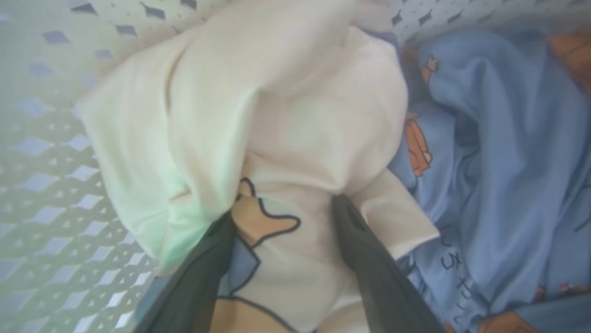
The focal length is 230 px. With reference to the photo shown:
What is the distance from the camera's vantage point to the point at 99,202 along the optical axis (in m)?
0.116

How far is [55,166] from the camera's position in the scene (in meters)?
0.095

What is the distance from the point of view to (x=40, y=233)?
0.091 metres

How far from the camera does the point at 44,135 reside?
0.088m

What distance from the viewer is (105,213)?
12.0 centimetres

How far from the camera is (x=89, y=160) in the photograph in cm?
10.9

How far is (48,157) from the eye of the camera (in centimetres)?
9.1
